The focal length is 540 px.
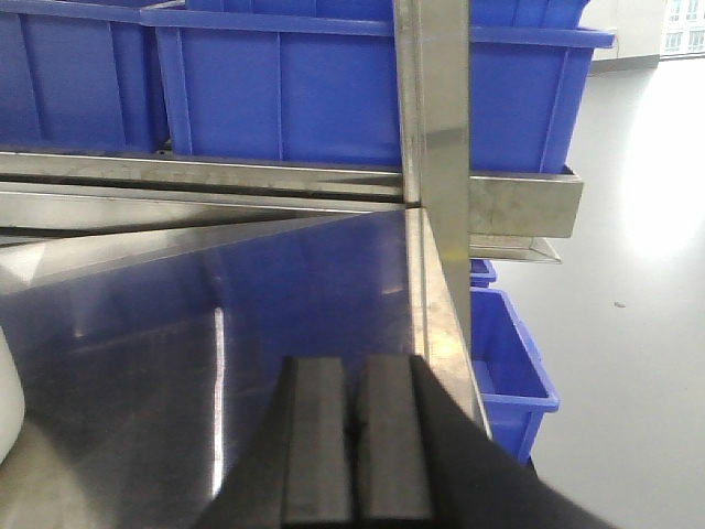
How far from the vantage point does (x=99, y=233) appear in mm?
588

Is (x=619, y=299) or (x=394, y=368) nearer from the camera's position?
(x=394, y=368)

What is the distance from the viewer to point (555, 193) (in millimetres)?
598

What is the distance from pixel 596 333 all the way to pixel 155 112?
1.218m

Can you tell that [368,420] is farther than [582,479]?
No

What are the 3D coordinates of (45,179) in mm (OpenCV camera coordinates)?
(-324, -75, 584)

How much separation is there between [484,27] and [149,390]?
437 millimetres

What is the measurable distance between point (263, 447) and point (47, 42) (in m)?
0.616

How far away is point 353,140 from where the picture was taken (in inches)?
23.00

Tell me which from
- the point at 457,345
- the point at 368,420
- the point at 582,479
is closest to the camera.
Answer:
the point at 368,420

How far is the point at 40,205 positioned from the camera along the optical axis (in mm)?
578

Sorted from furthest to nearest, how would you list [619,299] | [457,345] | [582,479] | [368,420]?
[619,299]
[582,479]
[457,345]
[368,420]

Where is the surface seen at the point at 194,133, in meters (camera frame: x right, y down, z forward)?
(-0.172, -0.125, 0.596)

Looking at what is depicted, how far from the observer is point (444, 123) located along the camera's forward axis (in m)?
0.499

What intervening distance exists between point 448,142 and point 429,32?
97 mm

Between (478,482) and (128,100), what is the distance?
62.1 cm

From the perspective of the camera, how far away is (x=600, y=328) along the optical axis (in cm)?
143.9

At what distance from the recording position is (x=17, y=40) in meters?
0.568

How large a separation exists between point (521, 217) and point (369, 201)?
174 mm

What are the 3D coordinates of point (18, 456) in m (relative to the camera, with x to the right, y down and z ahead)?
(-0.168, 0.103, 0.278)

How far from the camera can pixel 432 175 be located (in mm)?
520

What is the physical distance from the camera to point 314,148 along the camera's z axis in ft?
1.944

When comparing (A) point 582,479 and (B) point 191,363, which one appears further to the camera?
(A) point 582,479
